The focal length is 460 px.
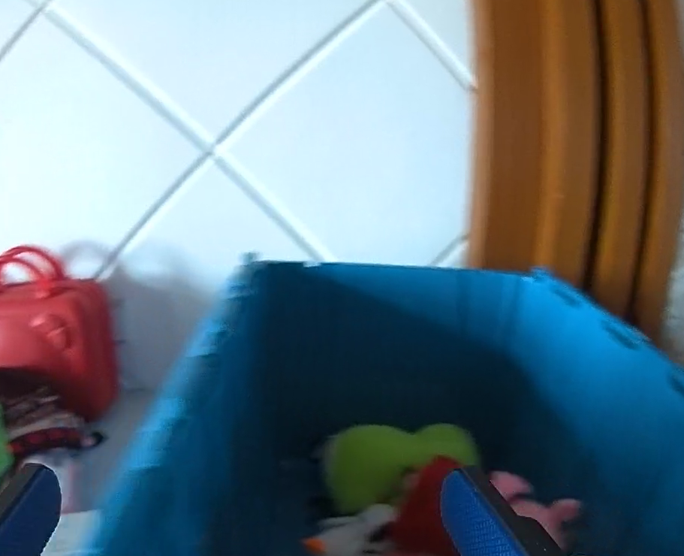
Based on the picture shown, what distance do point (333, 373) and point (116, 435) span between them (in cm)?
36.6

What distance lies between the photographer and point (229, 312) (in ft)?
1.223

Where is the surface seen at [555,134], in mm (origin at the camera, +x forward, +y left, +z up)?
(689, -362, 242)

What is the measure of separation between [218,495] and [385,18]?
0.763m

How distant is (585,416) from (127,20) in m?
0.853

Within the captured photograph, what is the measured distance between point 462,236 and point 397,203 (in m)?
0.143

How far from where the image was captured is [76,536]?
1.213 ft

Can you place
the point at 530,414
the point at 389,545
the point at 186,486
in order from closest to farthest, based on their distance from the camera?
the point at 186,486
the point at 389,545
the point at 530,414

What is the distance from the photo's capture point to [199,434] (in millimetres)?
243

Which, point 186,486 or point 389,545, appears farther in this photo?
point 389,545

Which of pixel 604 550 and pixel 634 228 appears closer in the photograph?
pixel 604 550

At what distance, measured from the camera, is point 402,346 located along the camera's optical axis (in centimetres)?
61.2

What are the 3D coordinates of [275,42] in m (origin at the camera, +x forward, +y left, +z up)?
(0.695, 0.093, 0.393)

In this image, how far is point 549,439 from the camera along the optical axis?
18.95 inches

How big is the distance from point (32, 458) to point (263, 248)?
19.52 inches

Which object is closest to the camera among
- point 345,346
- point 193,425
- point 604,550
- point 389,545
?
point 193,425

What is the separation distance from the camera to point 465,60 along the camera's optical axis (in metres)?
0.765

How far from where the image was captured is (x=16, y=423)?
0.475 m

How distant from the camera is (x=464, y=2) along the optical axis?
2.408 feet

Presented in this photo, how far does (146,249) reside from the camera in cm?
73.9

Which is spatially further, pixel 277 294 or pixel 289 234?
pixel 289 234

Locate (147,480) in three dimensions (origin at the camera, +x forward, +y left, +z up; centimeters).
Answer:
(16.9, 8.0, -8.5)

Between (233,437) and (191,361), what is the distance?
92mm
